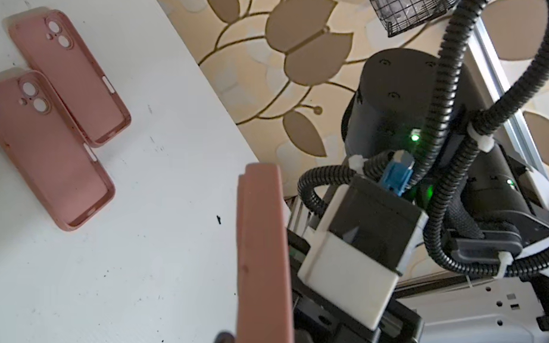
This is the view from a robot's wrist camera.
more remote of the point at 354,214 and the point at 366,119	The point at 366,119.
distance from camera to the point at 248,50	71.2 centimetres.
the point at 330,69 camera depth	69.6 centimetres.
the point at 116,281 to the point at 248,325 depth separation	34.2 centimetres.
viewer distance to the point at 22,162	36.4 centimetres.
